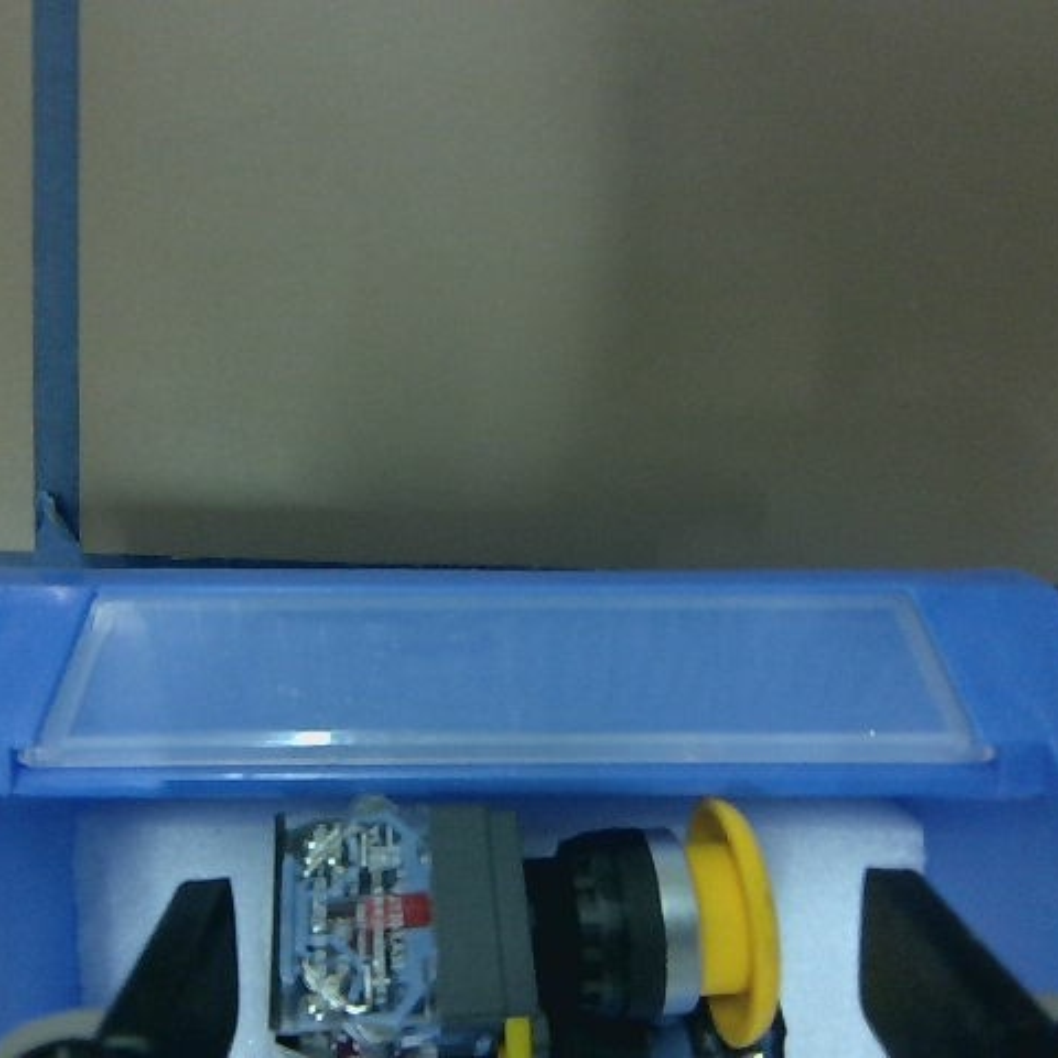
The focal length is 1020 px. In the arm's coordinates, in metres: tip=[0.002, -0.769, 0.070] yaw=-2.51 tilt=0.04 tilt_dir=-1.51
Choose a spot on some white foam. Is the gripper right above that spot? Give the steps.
White foam: at (137, 849)
Where the gripper would land: (537, 886)
Gap right in the picture ≈ -0.077 m
Gap up in the picture ≈ -0.008 m, ignoring height (the point only appears above the landing spot because of the viewpoint)
Picture right, in the arm's axes = (cos(yaw), sin(yaw)) = (cos(-2.51), sin(-2.51)) = (-0.807, -0.590)
Picture up, in the arm's axes = (-sin(yaw), cos(yaw)) = (0.590, -0.807)
Move = gap right · picture right + gap up · picture up = -0.077 · (-0.807, -0.590) + (-0.008) · (0.590, -0.807) = (0.057, 0.052) m
Goal = tip + move = (0.002, -0.769) + (0.057, 0.052) = (0.059, -0.717) m
Distance to move = √(0.057² + 0.052²) = 0.077 m
Lined up (within 0.02 m)? 0.077 ≥ 0.02, so no
